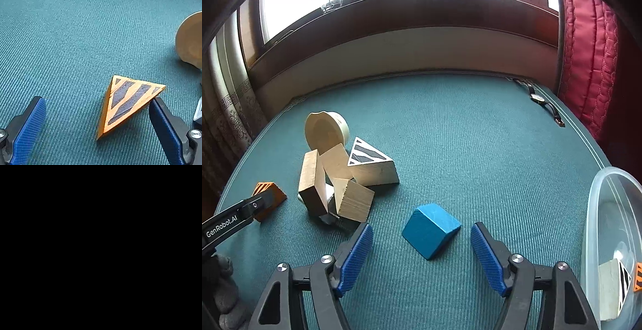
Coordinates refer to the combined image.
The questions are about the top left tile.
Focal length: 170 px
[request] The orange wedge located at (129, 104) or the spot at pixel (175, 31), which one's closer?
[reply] Looks like the orange wedge located at (129, 104).
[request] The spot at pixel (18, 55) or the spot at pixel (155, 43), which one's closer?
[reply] Looks like the spot at pixel (18, 55).
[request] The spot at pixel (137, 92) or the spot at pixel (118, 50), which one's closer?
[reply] Looks like the spot at pixel (137, 92).
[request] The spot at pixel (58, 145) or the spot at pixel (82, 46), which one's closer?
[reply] Looks like the spot at pixel (58, 145).
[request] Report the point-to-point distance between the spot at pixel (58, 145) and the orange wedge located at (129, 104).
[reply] They're about 6.1 cm apart.
